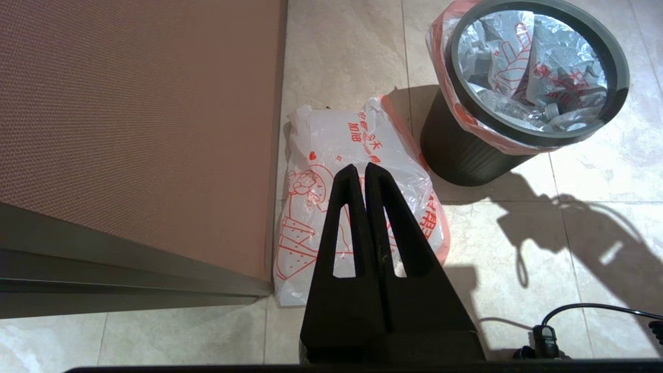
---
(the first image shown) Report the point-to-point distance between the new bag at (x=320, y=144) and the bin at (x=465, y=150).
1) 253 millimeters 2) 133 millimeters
1
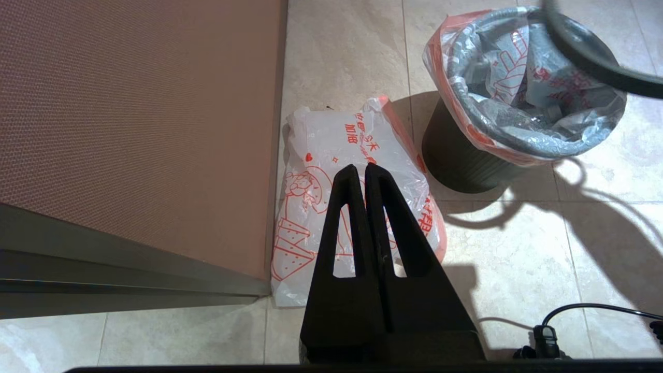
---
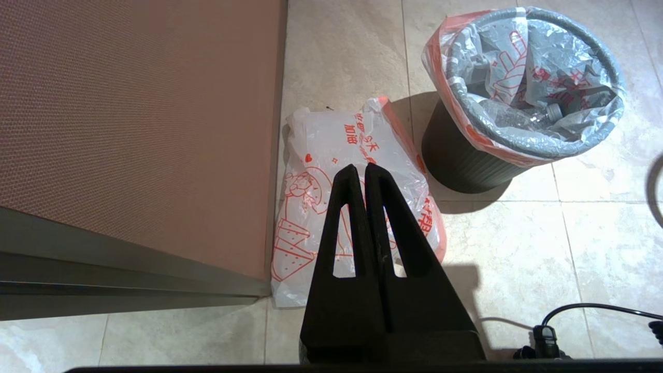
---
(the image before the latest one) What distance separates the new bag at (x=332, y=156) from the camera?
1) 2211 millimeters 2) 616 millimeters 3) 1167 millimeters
2
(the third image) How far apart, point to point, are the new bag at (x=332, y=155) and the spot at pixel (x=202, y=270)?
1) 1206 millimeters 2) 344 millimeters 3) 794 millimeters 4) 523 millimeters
2
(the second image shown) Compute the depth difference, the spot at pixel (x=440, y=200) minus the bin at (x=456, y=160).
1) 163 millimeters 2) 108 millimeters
2
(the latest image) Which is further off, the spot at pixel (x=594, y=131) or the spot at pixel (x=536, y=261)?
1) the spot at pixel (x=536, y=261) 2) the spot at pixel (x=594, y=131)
1
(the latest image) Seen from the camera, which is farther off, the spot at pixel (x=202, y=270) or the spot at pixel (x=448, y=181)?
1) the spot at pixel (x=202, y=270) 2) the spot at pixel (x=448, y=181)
2
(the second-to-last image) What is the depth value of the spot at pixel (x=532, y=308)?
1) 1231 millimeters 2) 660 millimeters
2
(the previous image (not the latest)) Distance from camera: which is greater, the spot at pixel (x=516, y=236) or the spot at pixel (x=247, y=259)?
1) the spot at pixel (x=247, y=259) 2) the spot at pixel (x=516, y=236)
2
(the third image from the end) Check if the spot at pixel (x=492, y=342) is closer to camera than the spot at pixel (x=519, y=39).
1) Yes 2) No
2
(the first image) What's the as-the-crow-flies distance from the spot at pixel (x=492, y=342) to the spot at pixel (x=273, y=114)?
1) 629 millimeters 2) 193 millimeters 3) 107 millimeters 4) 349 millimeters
1
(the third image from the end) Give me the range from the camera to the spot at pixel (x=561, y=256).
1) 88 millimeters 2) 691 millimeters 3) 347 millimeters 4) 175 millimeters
2
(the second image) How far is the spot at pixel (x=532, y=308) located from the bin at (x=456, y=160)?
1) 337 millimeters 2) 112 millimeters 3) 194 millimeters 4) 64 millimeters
1
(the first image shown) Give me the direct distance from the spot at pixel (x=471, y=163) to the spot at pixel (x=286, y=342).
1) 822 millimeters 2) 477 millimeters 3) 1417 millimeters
2
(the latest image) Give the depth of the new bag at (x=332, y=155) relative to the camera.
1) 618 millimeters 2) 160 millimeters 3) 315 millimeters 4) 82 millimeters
1
